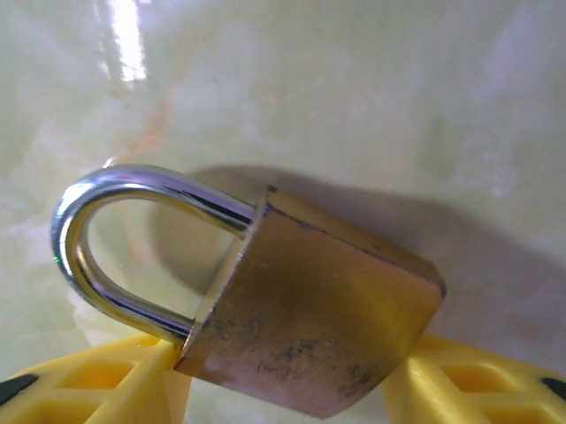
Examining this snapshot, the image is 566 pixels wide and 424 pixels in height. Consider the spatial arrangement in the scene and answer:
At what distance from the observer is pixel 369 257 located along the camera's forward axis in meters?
0.058

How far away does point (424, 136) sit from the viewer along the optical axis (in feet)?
0.204

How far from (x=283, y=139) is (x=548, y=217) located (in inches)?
2.20

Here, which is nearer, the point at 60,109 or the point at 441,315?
the point at 60,109

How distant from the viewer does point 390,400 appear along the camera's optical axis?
3.07 inches

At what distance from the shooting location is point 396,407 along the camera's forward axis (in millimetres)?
74

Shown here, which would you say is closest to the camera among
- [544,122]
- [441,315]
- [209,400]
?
[544,122]

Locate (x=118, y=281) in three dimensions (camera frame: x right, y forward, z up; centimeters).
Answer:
(-3.9, 8.2, -1.7)

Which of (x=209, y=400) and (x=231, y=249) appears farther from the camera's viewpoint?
(x=209, y=400)

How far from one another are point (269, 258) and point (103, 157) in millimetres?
38

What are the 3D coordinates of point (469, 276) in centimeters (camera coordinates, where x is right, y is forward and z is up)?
(4.2, 7.8, -1.5)

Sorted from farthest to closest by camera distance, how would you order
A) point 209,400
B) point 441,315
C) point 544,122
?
point 209,400
point 441,315
point 544,122

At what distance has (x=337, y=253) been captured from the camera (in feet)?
0.188

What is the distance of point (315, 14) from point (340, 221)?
36 mm

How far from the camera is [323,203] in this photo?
2.75 inches

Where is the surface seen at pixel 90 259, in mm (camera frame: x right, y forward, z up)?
(-37, 66, -9)

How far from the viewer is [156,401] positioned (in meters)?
0.067

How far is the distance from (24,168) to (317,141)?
58 millimetres

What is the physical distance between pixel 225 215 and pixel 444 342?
55 mm

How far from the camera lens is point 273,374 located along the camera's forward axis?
70 millimetres

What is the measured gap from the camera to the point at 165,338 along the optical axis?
2.87 inches

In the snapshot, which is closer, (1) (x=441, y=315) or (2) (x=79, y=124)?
(2) (x=79, y=124)

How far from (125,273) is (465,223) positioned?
76mm
